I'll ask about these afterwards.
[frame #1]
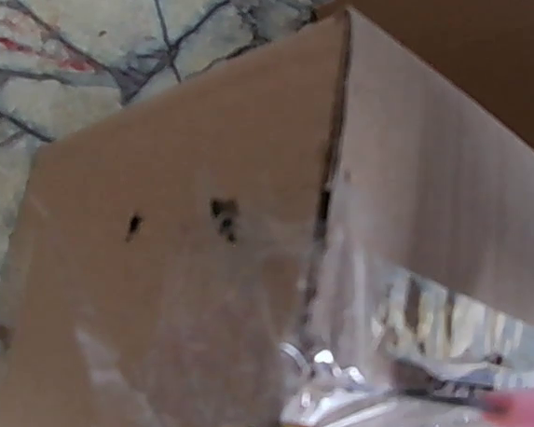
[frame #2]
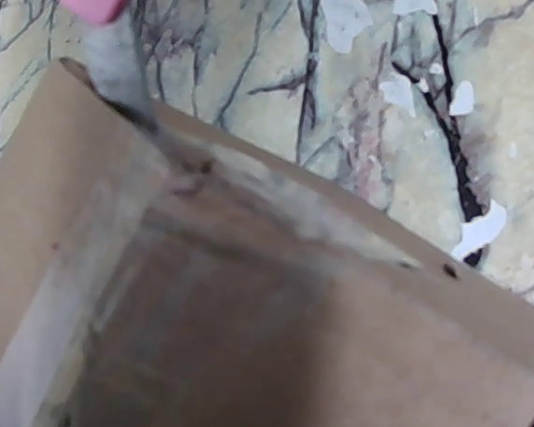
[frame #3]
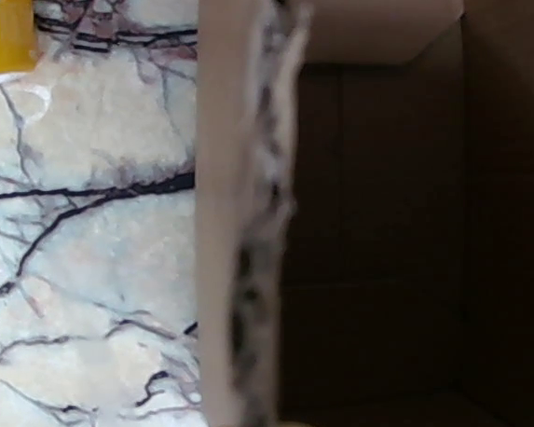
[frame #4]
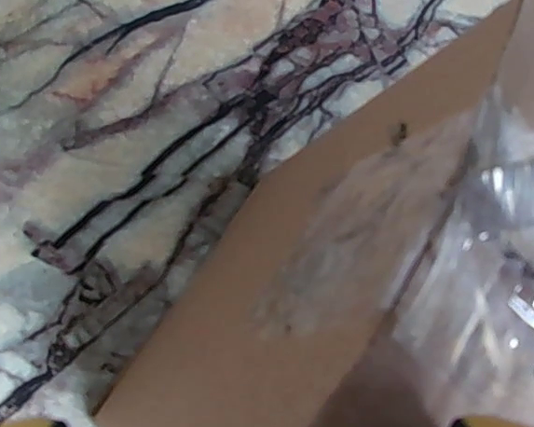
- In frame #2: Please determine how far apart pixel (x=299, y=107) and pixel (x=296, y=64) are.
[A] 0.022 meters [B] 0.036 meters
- [A] 0.022 meters
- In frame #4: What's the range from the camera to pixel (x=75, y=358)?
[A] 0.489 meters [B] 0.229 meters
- [B] 0.229 meters
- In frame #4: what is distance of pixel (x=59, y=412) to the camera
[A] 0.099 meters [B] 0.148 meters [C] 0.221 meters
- [C] 0.221 meters
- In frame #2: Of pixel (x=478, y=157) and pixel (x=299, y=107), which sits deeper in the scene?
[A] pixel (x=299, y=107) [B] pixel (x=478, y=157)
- [A] pixel (x=299, y=107)
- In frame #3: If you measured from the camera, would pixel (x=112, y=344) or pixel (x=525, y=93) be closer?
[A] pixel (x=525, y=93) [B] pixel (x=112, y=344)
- [A] pixel (x=525, y=93)
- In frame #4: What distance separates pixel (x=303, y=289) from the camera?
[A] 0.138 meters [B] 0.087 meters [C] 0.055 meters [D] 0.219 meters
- [A] 0.138 meters
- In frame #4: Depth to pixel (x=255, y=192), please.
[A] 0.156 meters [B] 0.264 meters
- [B] 0.264 meters
